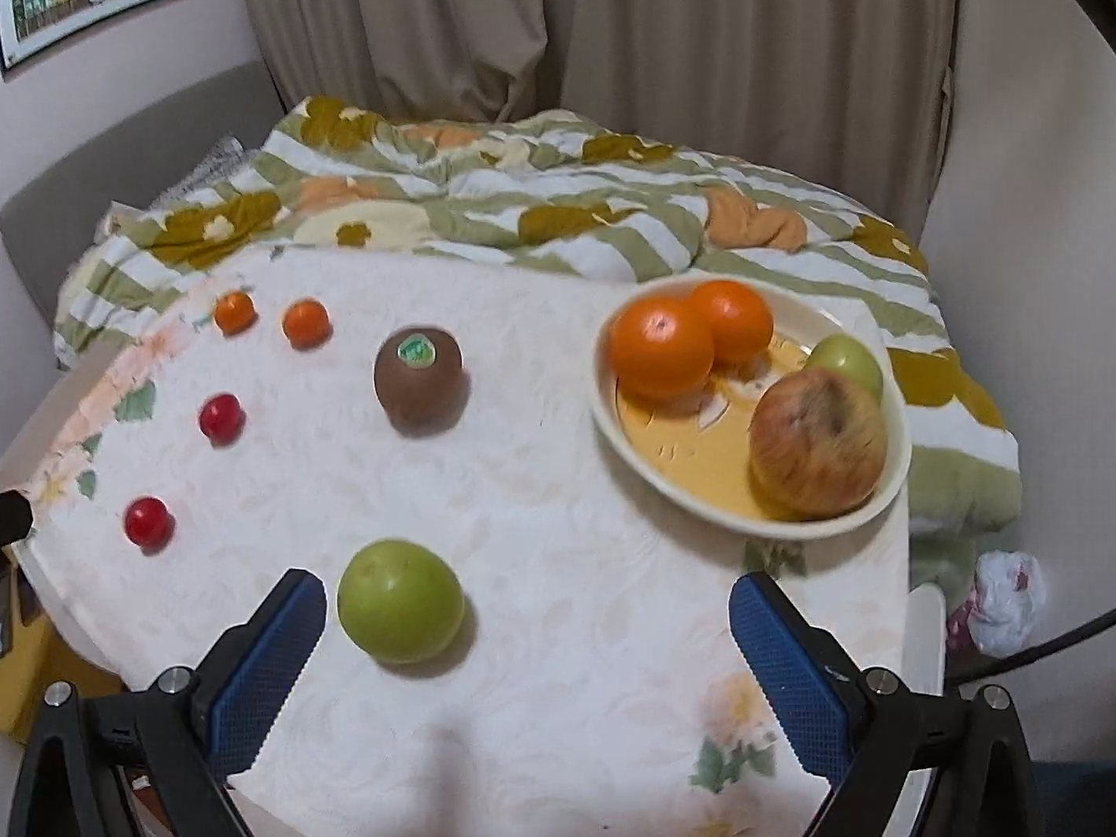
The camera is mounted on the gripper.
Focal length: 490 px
the brown kiwi physical width - 5 centimeters
Euclidean distance the green fruit located at x=401, y=600 to the russet apple located at x=816, y=443 - 18 centimeters
the brown kiwi located at x=418, y=381 ↔ the bowl located at x=681, y=494 distance - 15 centimeters
